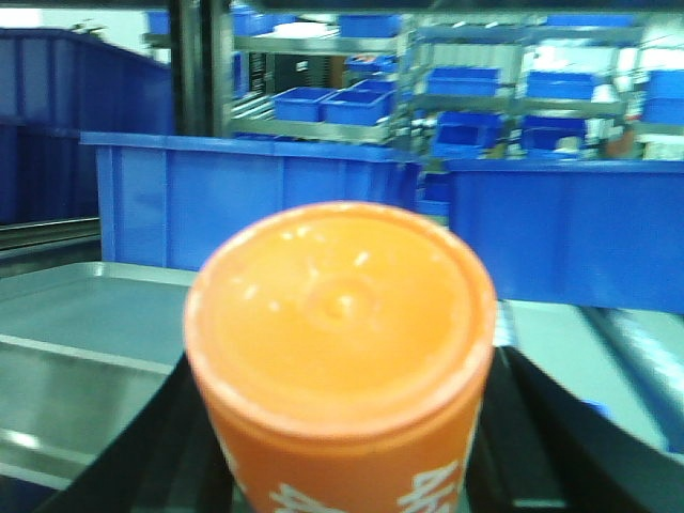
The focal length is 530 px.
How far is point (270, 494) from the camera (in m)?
0.078
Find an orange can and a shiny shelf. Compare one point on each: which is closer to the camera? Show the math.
Orange can: pixel (340, 322), depth ≈ 7.9 cm
Shiny shelf: pixel (75, 322), depth ≈ 44.7 cm
Depths: 7.9 < 44.7
Closer to the camera: orange can
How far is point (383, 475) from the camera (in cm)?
7.2
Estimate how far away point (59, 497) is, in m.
0.070
